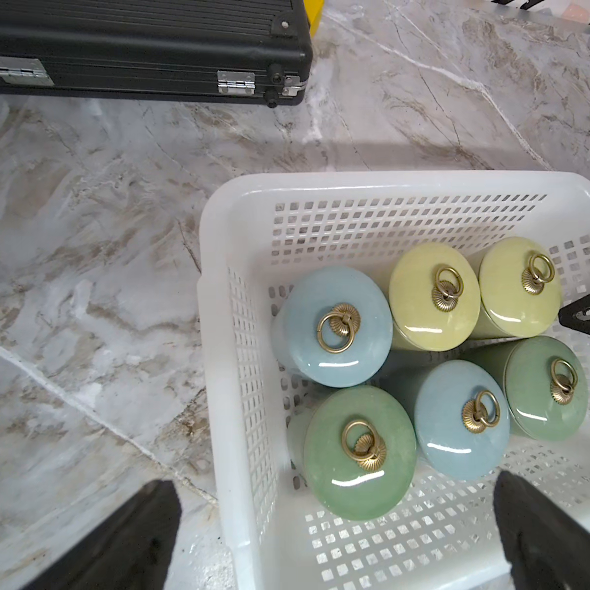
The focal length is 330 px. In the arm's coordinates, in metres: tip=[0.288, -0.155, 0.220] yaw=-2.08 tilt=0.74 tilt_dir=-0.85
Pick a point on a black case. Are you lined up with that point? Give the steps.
Black case: pixel (166, 50)
Where the gripper would land if it went straight down: (272, 422)
Offset right in the picture ≈ -0.097 m
Offset up in the picture ≈ 0.271 m
Picture right, in the arm's axes = (cos(yaw), sin(yaw)) = (cos(-2.08), sin(-2.08)) = (-0.487, -0.873)
Picture up, in the arm's axes = (-sin(yaw), cos(yaw)) = (0.873, -0.487)
Move = offset right × picture right + offset up × picture up = -0.097 × (-0.487, -0.873) + 0.271 × (0.873, -0.487) = (0.284, -0.047) m
Goal = tip + move = (0.288, -0.155) + (0.284, -0.047) = (0.572, -0.202) m
Length of the move = √(0.284² + (-0.047)²) = 0.288 m
Lined up (within 0.02 m)? 0.288 ≥ 0.02, so no
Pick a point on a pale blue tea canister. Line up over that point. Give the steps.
Pale blue tea canister: pixel (330, 335)
Where the gripper would land if it went straight down: (272, 422)
Offset right in the picture ≈ 0.026 m
Offset up in the picture ≈ 0.056 m
Picture right, in the arm's axes = (cos(yaw), sin(yaw)) = (cos(-2.08), sin(-2.08)) = (-0.487, -0.873)
Picture up, in the arm's axes = (-sin(yaw), cos(yaw)) = (0.873, -0.487)
Move = offset right × picture right + offset up × picture up = 0.026 × (-0.487, -0.873) + 0.056 × (0.873, -0.487) = (0.036, -0.050) m
Goal = tip + move = (0.288, -0.155) + (0.036, -0.050) = (0.324, -0.205) m
Length of the move = √(0.036² + (-0.050)²) = 0.062 m
Lined up before the move (within 0.02 m)? 0.062 ≥ 0.02, so no
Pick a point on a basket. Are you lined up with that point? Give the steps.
Basket: pixel (281, 224)
Where the gripper would land if it went straight down: (272, 422)
Offset right in the picture ≈ -0.003 m
Offset up in the picture ≈ 0.135 m
Picture right, in the arm's axes = (cos(yaw), sin(yaw)) = (cos(-2.08), sin(-2.08)) = (-0.487, -0.873)
Picture up, in the arm's axes = (-sin(yaw), cos(yaw)) = (0.873, -0.487)
Move = offset right × picture right + offset up × picture up = -0.003 × (-0.487, -0.873) + 0.135 × (0.873, -0.487) = (0.119, -0.063) m
Goal = tip + move = (0.288, -0.155) + (0.119, -0.063) = (0.407, -0.218) m
Length of the move = √(0.119² + (-0.063)²) = 0.135 m
Lined up (within 0.02 m)? 0.135 ≥ 0.02, so no
